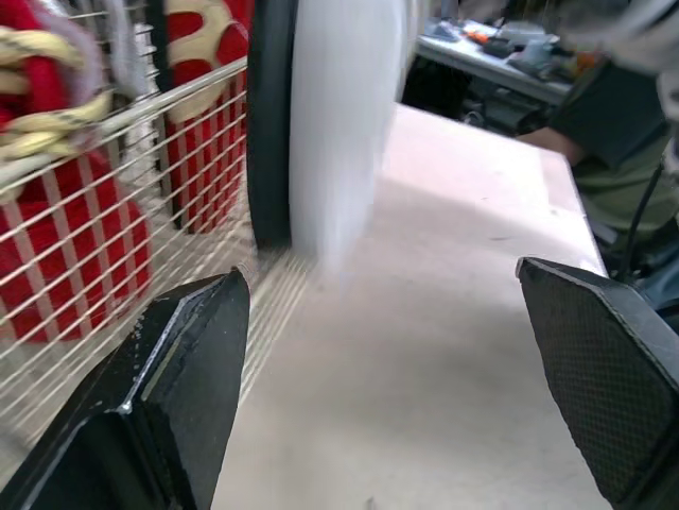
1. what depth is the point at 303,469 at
20.0 centimeters
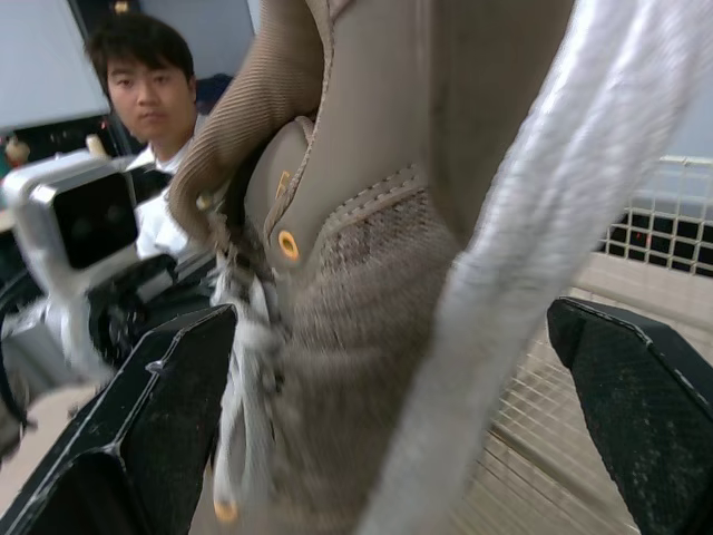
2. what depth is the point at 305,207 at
9.8 centimeters
